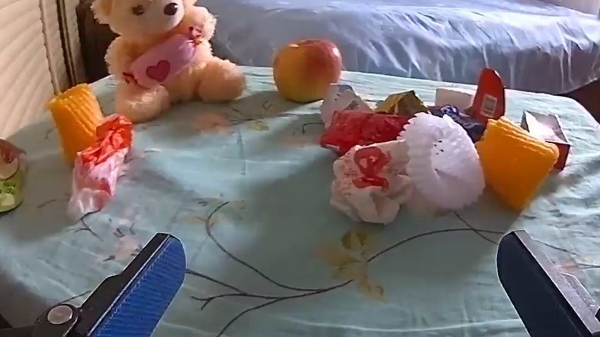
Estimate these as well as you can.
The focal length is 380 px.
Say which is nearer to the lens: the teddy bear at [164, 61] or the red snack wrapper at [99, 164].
red snack wrapper
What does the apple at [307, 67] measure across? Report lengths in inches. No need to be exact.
4
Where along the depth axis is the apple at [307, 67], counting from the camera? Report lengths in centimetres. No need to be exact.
47
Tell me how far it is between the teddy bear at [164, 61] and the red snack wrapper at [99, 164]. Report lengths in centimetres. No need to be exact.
17
